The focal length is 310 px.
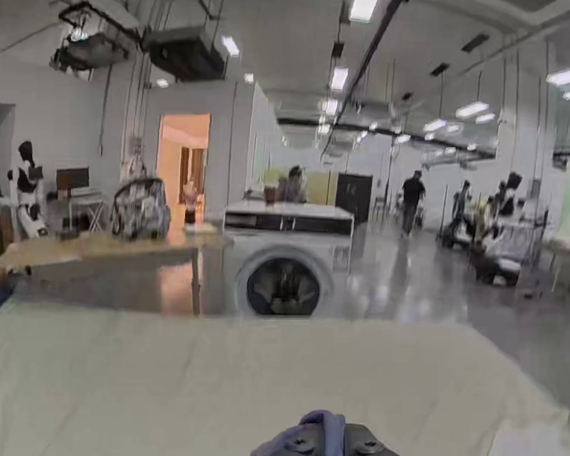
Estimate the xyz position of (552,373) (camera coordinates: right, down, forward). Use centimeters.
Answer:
(184.5, 92.5, 141.3)

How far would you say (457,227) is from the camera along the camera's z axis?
6191 mm

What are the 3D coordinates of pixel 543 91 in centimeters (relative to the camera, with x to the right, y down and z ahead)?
(524.9, -333.6, 473.1)

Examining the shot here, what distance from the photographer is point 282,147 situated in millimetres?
7910

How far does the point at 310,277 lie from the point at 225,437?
1.119 metres

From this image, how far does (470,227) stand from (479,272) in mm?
3048

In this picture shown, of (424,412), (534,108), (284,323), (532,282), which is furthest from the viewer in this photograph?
(534,108)

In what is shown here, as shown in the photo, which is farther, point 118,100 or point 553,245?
point 118,100

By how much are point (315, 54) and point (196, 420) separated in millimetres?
8193

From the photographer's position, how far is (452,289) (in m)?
3.275

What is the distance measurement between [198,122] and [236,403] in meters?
6.530

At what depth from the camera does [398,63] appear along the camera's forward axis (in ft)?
23.630

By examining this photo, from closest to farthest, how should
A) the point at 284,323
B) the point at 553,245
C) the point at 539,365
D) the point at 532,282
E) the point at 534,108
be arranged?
the point at 284,323 < the point at 539,365 < the point at 553,245 < the point at 532,282 < the point at 534,108

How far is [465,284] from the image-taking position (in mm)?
3496

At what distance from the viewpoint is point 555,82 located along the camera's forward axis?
11.187 feet

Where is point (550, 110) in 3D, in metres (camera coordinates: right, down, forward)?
(5.421, -2.927, 4.756)

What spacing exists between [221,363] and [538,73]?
7.768m

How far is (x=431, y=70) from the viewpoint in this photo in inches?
278.79

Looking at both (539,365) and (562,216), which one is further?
(562,216)

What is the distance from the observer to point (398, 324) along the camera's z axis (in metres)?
0.878

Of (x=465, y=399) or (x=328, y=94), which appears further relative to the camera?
(x=328, y=94)

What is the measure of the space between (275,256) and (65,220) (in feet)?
16.653

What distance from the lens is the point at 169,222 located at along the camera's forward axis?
4.329 feet
